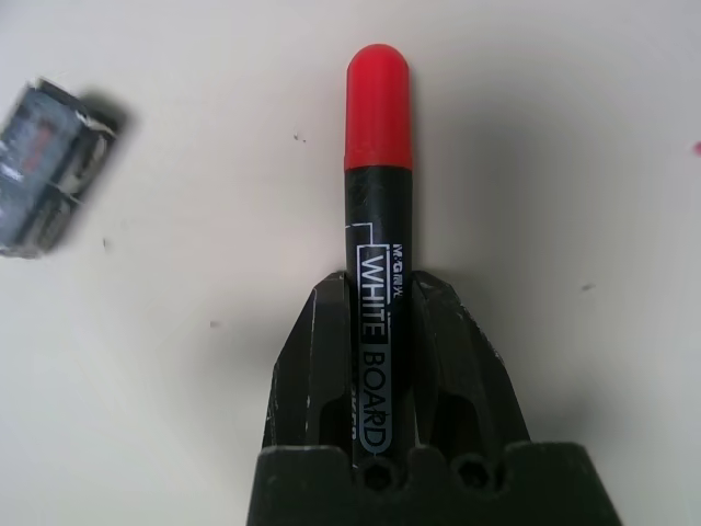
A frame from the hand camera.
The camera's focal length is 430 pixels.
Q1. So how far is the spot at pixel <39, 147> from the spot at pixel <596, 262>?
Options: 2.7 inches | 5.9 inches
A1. 5.9 inches

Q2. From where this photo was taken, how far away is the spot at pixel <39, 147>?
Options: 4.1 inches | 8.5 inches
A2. 4.1 inches

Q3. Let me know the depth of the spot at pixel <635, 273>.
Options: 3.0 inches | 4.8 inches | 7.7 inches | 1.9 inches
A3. 4.8 inches

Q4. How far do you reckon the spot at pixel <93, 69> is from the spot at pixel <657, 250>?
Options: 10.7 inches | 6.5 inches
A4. 6.5 inches

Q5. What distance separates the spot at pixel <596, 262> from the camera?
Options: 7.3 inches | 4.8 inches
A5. 4.8 inches

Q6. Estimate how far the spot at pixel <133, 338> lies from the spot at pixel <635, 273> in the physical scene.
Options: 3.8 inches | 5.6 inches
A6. 5.6 inches

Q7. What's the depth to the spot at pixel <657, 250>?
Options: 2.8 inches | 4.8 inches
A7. 4.8 inches

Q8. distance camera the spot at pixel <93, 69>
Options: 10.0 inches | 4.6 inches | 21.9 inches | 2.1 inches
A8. 4.6 inches

